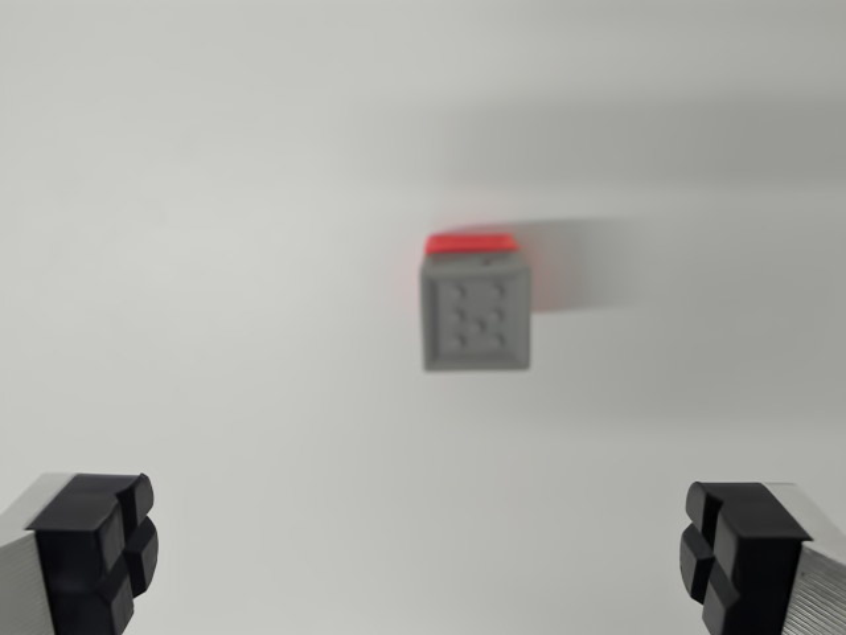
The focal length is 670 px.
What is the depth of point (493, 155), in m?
0.414
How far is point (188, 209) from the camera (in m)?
0.428
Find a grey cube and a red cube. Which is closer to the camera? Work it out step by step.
Grey cube: at (477, 318), depth ≈ 33.6 cm
Red cube: at (471, 244), depth ≈ 39.4 cm
Compare the depths: 33.6 < 39.4
Closer to the camera: grey cube
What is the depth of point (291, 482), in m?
0.469
